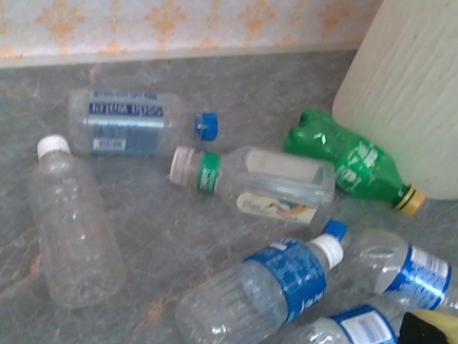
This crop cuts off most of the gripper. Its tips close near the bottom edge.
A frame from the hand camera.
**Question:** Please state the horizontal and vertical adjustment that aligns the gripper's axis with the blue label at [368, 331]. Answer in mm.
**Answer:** To line the gripper up with the blue label at [368, 331] in its own frame, it should move 139 mm to the right and 176 mm down.

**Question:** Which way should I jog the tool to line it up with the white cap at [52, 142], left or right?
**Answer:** For the white cap at [52, 142], it's left.

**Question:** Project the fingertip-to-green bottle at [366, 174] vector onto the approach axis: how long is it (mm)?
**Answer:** Approx. 335 mm.

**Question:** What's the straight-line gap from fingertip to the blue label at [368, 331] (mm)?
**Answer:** The blue label at [368, 331] is 283 mm away.

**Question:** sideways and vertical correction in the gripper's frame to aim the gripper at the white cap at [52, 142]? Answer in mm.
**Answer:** The in-plane displacement from the gripper axis to the white cap at [52, 142] amounts to 135 mm to the left and 69 mm down.

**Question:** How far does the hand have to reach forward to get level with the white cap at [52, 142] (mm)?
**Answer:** The white cap at [52, 142]: 303 mm.

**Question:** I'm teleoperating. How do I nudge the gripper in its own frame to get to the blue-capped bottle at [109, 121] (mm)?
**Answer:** Go 84 mm to the left, 57 mm down and 330 mm forward.

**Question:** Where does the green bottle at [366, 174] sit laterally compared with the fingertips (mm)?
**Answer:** Close to 186 mm to the right.

